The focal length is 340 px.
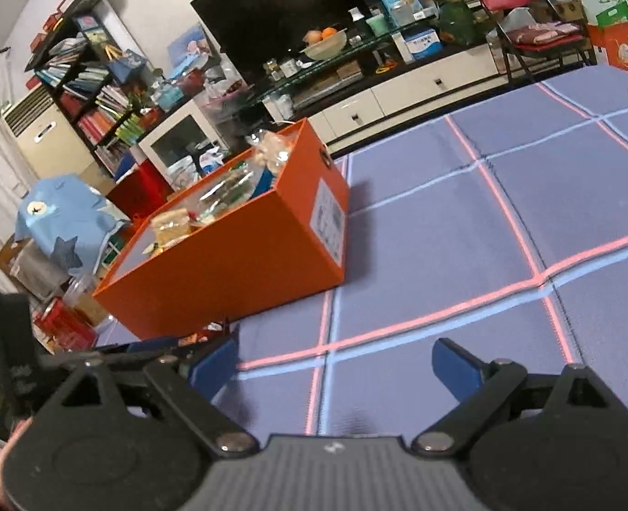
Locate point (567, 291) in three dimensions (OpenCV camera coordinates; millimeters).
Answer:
(151, 22, 164)

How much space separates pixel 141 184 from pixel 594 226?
2070mm

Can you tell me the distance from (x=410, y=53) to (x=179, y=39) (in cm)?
151.6

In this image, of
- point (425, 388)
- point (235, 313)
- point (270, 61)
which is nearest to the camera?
point (425, 388)

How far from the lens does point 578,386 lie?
0.211 ft

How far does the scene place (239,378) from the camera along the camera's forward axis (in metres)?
0.269

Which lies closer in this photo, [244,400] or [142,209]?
[244,400]

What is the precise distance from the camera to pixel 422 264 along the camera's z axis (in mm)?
252

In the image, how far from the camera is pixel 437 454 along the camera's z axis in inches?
2.01

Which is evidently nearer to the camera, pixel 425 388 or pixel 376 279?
pixel 425 388

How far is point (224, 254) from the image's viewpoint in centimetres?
27.5

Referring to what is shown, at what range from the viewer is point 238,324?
325mm

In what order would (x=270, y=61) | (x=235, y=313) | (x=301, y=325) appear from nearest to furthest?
(x=301, y=325) → (x=235, y=313) → (x=270, y=61)

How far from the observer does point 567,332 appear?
14.8 cm

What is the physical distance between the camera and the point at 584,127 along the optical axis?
25.0 centimetres

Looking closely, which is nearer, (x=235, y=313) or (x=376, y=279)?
(x=376, y=279)

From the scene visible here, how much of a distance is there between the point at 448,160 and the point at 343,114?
1221mm

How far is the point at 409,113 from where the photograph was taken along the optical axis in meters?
1.383

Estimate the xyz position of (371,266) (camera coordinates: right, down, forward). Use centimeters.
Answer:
(4.8, 0.9, 28.3)

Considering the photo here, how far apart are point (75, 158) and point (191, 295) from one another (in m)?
2.473

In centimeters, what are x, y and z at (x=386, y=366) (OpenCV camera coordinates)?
(4.5, 7.0, 20.5)

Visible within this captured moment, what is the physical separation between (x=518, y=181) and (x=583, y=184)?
0.060 m

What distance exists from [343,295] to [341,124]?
4.425 ft
